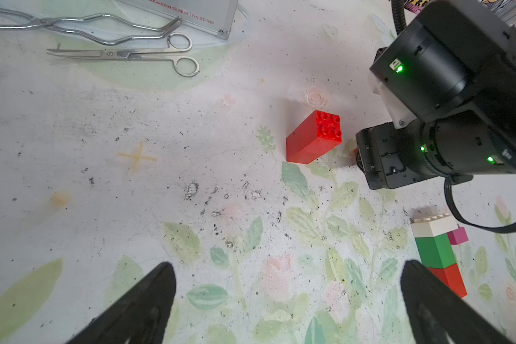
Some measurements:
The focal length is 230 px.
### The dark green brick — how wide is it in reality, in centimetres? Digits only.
4

